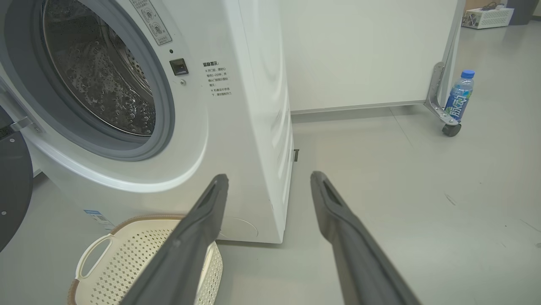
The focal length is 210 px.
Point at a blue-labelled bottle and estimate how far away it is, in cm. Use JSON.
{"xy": [463, 88], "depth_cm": 68.5}
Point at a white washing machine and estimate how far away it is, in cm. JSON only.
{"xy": [171, 134], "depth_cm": 37.9}
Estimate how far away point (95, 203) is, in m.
0.541
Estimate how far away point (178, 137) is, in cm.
38.0
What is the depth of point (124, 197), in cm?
49.8
